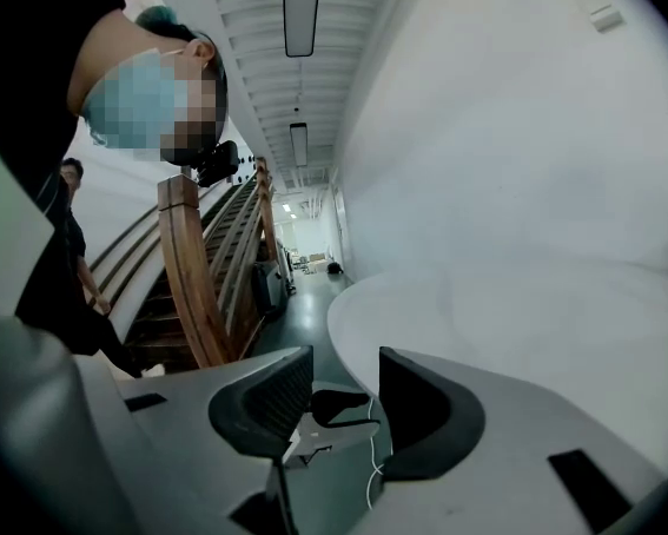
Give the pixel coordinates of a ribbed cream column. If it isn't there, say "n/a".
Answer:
n/a
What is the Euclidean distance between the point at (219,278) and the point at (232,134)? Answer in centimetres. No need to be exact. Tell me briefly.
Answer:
Between the point at (219,278) and the point at (232,134), the distance is 565 centimetres.
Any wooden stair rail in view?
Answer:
Yes.
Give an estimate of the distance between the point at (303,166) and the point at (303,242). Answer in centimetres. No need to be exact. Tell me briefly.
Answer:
The distance of the point at (303,166) from the point at (303,242) is about 193 centimetres.
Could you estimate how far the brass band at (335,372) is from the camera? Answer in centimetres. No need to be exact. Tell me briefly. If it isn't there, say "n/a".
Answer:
n/a
